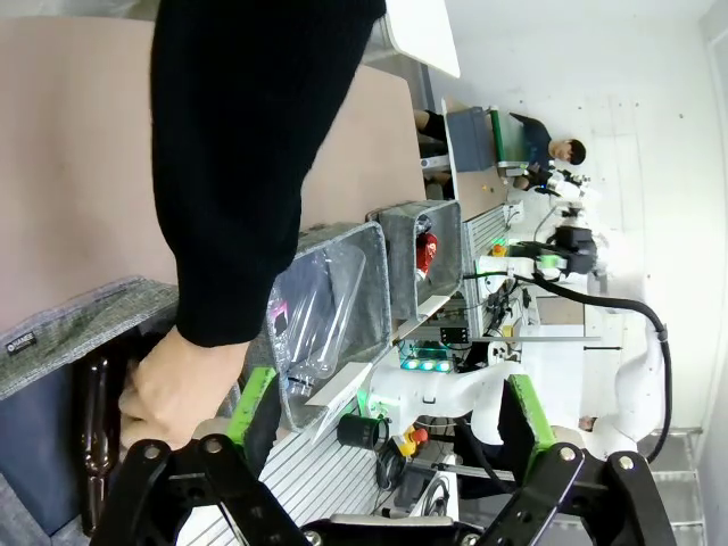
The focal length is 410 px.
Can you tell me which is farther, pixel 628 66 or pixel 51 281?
pixel 628 66

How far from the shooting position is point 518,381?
145 millimetres

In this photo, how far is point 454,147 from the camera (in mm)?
1826

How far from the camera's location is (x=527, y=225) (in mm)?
2795

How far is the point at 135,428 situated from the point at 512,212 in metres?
2.60

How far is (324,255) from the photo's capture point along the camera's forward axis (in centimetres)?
66.8

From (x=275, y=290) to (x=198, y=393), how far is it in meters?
0.29

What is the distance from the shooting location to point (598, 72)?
2371 mm

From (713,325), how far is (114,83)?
11.924 ft

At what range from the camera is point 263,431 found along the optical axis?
5.18 inches

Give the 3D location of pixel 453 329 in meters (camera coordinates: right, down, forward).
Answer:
(0.489, 0.275, 2.214)

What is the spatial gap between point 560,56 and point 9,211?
10.606 ft

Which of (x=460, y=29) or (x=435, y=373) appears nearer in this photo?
(x=435, y=373)

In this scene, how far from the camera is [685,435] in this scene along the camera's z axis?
2667 millimetres

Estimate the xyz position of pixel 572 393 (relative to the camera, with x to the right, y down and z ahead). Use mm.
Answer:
(1026, 560, 1800)

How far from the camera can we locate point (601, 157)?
256.8 centimetres
